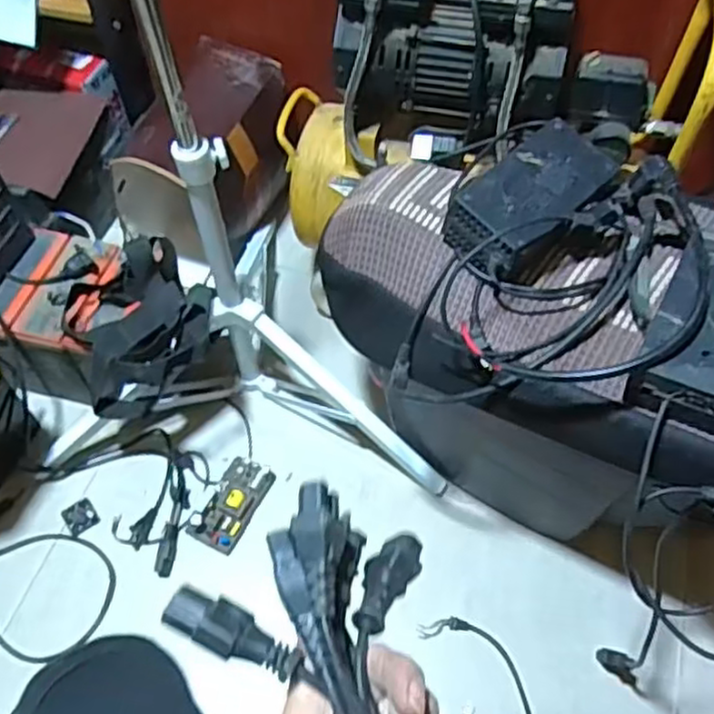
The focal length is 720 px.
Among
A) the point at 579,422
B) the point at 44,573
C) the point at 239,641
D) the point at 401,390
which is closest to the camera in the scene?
the point at 239,641

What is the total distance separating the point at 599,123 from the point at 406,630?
0.649 metres

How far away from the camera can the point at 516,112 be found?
0.834 meters

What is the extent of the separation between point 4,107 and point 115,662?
997mm

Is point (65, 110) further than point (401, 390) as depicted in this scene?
Yes

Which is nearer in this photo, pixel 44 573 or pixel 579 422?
pixel 579 422

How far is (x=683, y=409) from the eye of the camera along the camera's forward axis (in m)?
0.592

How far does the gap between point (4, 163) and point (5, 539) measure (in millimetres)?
553

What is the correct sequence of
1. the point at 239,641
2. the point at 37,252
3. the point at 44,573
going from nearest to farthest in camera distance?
the point at 239,641, the point at 44,573, the point at 37,252

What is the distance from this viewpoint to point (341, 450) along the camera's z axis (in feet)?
3.339

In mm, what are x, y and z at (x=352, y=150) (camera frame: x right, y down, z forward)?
(-5, -265, 927)

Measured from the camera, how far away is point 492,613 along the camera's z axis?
890 millimetres

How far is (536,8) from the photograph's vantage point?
0.768 meters

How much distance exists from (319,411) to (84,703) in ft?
2.075

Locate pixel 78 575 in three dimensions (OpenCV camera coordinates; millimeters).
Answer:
(-358, 281, 928)

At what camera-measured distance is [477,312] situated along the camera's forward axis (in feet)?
2.294

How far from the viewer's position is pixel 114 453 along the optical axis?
3.355 feet

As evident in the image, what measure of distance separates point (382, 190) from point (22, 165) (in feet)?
2.038

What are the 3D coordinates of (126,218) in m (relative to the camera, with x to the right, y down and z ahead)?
(-0.354, -0.213, 1.109)

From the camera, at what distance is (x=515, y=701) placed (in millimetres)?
823

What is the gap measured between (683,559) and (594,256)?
0.440 meters

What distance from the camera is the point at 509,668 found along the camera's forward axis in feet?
2.785
